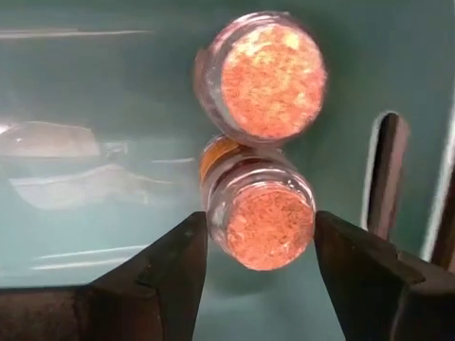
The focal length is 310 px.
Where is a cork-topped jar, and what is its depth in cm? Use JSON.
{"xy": [260, 71], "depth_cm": 8.2}
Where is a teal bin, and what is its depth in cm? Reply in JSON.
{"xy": [70, 129], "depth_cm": 13.9}
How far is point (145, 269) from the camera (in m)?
0.065
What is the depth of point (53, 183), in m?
0.146
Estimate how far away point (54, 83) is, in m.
0.131
